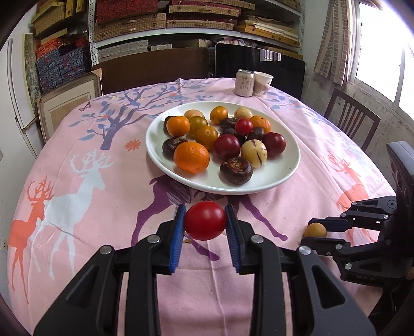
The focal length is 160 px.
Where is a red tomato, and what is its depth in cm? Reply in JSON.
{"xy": [205, 224], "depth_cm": 10.2}
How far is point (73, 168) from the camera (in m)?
0.215
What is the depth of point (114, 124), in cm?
33.1
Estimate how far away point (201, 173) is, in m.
0.218
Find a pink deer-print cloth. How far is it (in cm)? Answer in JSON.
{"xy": [77, 180], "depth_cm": 19.8}
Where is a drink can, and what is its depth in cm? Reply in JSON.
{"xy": [244, 83], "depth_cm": 45.6}
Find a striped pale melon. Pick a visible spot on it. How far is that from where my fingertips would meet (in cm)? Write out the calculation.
Where the fingertips would meet: at (204, 211), depth ~ 13.1 cm
Striped pale melon: at (254, 153), depth ~ 20.9 cm
Ahead = object depth - fingertip depth = 20.9 - 13.1 = 7.8 cm
Right of the fingertips ~ 6.8 cm
Down from the fingertips ~ -5.7 cm
Total distance = sqrt(ahead**2 + right**2 + down**2) = sqrt(7.8**2 + 6.8**2 + (-5.7)**2) = 11.8 cm
